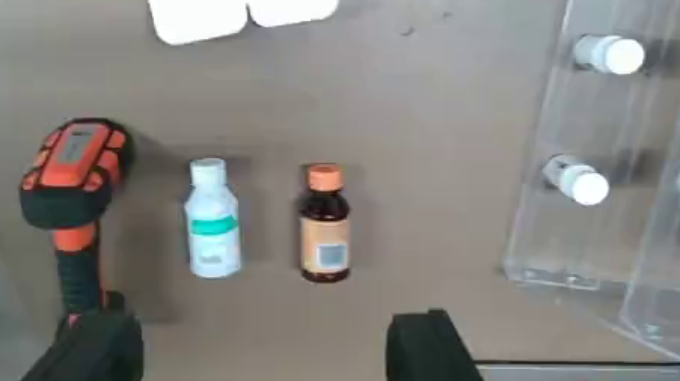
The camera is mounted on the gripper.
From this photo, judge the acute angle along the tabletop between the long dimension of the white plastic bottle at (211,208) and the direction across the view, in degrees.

approx. 89 deg

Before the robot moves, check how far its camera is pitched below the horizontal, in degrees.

approx. 71 deg

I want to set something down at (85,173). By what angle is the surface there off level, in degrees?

approx. 74 deg

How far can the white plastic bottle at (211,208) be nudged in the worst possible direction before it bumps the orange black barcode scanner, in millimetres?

approx. 51mm

